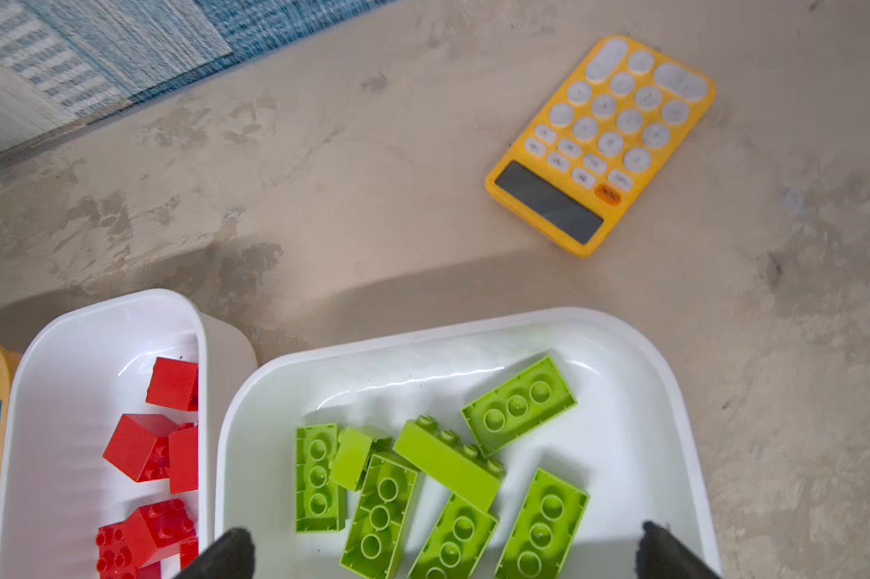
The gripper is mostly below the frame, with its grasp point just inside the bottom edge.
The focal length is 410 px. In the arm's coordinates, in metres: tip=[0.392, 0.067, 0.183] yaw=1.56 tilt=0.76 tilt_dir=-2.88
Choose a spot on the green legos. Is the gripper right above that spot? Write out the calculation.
Green legos: pixel (450, 464)
Where the gripper would land: (509, 483)
Error right in the picture ~ -0.030 m
Error up in the picture ~ 0.013 m
Picture right, in the arm's axes = (cos(yaw), sin(yaw)) = (cos(1.56), sin(1.56)) = (0.011, 1.000)
Picture up, in the arm's axes = (-sin(yaw), cos(yaw)) = (-1.000, 0.011)
Move = error right * picture right + error up * picture up = -0.030 * (0.011, 1.000) + 0.013 * (-1.000, 0.011) = (-0.013, -0.030) m
Goal = tip + move = (0.392, 0.067) + (-0.013, -0.030) = (0.379, 0.037) m
Distance to move = sqrt((-0.013)**2 + (-0.030)**2) = 0.033 m
Lined up (within 0.02 m)? 0.033 >= 0.02, so no
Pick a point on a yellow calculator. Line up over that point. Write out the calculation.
Yellow calculator: pixel (602, 145)
Where the gripper would land: (509, 483)
Error right in the picture ~ 0.072 m
Error up in the picture ~ 0.198 m
Picture right, in the arm's axes = (cos(yaw), sin(yaw)) = (cos(1.56), sin(1.56)) = (0.011, 1.000)
Picture up, in the arm's axes = (-sin(yaw), cos(yaw)) = (-1.000, 0.011)
Move = error right * picture right + error up * picture up = 0.072 * (0.011, 1.000) + 0.198 * (-1.000, 0.011) = (-0.197, 0.074) m
Goal = tip + move = (0.392, 0.067) + (-0.197, 0.074) = (0.195, 0.141) m
Distance to move = sqrt((-0.197)**2 + 0.074**2) = 0.210 m
Already lined up (within 0.02 m)? 0.210 >= 0.02, so no
